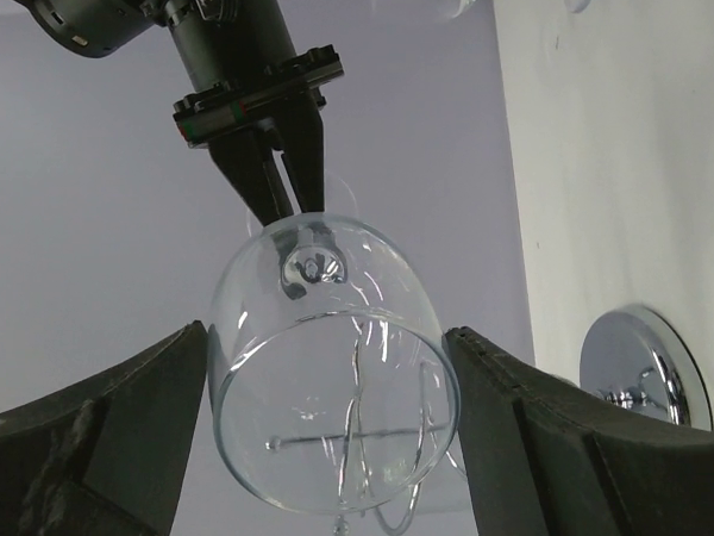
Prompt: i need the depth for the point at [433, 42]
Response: 69.4 cm, roughly.

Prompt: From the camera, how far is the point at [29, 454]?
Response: That's 5.5 cm.

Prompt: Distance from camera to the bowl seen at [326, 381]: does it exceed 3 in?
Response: yep

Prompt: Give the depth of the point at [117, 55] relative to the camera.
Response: That's 65.9 cm.

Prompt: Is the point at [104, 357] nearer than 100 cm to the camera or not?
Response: yep

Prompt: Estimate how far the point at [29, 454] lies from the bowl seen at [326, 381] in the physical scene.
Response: 7.8 cm

